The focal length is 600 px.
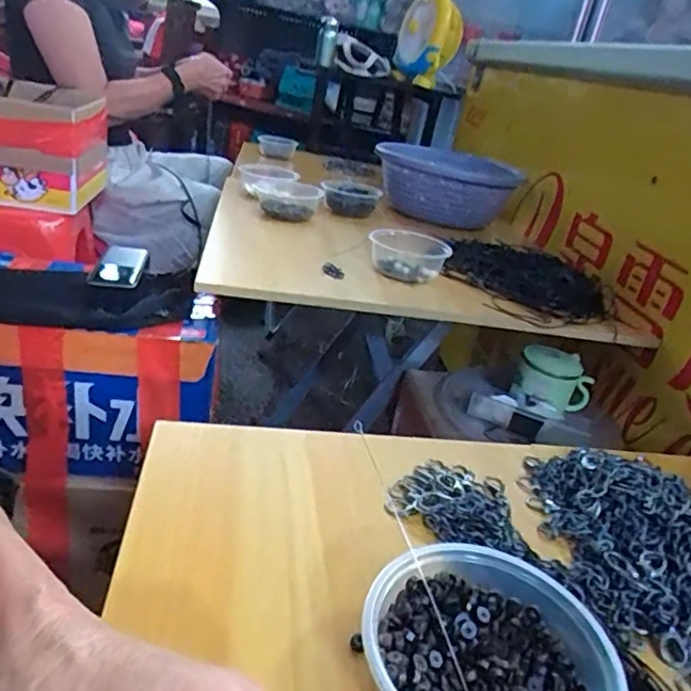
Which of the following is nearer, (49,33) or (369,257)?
(369,257)

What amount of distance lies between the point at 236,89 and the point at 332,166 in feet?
4.480

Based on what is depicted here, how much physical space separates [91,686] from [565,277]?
75.3cm

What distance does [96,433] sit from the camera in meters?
0.699

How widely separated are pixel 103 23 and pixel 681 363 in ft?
4.015

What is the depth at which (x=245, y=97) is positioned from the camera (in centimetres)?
267.0

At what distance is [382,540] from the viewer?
37.6cm

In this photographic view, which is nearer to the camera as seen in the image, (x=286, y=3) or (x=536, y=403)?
(x=536, y=403)

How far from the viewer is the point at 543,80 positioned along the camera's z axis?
3.714 ft

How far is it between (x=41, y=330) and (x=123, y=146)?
0.922 metres

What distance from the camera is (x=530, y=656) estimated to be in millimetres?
285

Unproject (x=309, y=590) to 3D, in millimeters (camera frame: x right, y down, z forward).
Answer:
(-19, 134, 329)

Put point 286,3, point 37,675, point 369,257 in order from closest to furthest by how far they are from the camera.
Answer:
point 37,675
point 369,257
point 286,3

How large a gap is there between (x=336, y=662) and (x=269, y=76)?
2.645 m

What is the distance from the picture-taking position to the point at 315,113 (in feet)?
7.784

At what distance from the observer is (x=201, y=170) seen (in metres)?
1.515

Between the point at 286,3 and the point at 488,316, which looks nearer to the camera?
the point at 488,316

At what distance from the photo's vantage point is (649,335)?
29.96 inches

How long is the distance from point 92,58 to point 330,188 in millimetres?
547

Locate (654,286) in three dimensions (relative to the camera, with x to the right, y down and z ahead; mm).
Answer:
(404, -78, 789)

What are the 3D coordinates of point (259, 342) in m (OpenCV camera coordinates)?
(-0.239, -0.007, 1.676)

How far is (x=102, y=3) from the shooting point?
4.012 feet

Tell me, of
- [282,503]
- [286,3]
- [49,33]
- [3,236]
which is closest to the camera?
[282,503]
